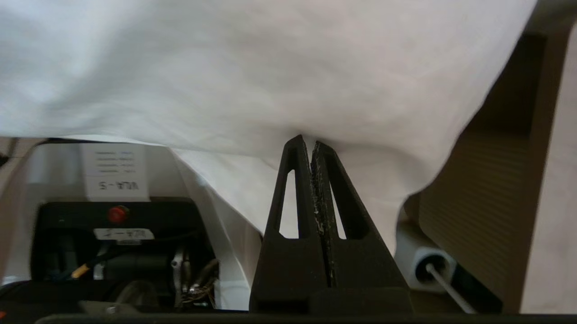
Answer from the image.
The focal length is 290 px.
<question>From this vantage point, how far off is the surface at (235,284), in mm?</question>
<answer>535</answer>
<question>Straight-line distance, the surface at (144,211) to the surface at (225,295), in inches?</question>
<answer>8</answer>
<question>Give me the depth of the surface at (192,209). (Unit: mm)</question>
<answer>511</answer>
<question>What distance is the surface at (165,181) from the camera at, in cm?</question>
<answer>50</answer>
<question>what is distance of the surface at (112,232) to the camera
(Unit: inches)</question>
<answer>21</answer>
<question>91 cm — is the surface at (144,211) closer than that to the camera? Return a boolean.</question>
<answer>true</answer>
